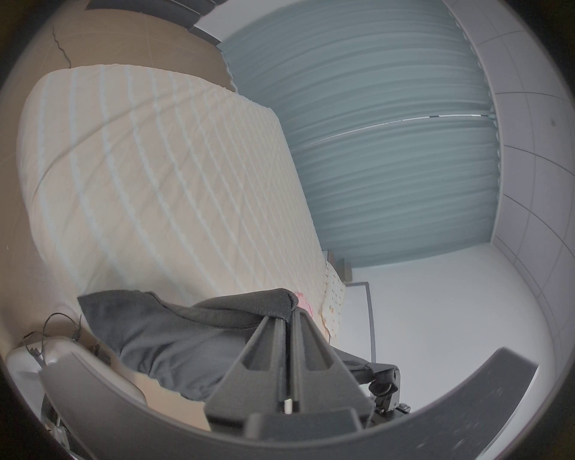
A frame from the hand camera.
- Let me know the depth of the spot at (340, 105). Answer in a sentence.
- The depth is 1192 mm.
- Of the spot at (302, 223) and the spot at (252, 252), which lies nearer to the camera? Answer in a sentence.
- It's the spot at (252, 252).
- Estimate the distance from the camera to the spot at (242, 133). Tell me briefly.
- Close to 629 mm.
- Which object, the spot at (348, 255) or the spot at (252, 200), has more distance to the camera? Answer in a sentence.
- My answer is the spot at (348, 255).
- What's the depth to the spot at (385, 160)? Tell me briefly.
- 1322 mm or so.
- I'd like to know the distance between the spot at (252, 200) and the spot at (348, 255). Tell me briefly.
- Roughly 1770 mm in a straight line.
